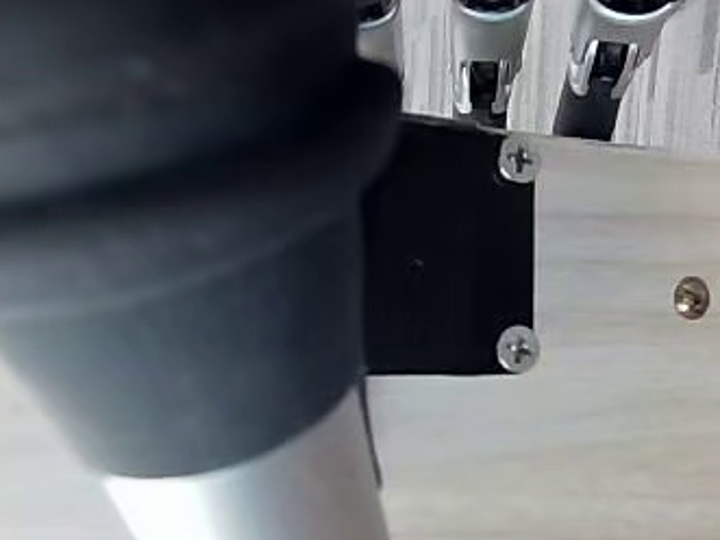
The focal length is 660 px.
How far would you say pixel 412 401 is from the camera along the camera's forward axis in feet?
0.380

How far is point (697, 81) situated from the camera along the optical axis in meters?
1.012

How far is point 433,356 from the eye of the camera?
0.379 ft

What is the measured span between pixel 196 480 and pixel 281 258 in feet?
0.086

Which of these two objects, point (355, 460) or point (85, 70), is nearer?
point (85, 70)

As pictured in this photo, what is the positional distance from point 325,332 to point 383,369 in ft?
0.134

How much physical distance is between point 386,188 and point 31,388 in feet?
0.178

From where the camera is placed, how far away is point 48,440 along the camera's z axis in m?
0.111

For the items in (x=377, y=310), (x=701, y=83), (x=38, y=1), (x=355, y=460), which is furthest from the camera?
(x=701, y=83)

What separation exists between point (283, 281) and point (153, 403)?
1.8 cm

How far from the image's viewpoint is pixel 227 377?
2.63 inches

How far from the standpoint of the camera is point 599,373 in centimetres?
12.5

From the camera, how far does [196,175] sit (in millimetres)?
54

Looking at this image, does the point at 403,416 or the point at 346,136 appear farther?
the point at 403,416

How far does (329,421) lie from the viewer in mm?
77

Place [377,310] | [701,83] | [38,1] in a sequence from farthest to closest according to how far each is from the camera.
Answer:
[701,83], [377,310], [38,1]

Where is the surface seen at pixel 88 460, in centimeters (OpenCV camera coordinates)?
(-2.9, 2.1, 7.2)

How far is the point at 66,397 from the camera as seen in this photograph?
0.215ft

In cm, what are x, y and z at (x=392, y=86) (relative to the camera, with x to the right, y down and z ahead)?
(0.3, -1.9, 7.1)

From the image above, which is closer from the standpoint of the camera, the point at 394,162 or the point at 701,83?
the point at 394,162

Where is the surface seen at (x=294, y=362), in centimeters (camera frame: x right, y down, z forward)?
(-0.7, 1.0, 7.1)

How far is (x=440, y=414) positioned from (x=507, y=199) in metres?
0.040
